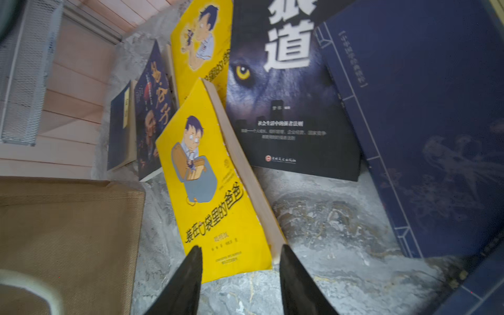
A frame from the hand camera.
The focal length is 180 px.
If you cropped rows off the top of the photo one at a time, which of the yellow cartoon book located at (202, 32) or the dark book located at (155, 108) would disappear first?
the yellow cartoon book
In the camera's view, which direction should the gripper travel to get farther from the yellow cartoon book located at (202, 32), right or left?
right
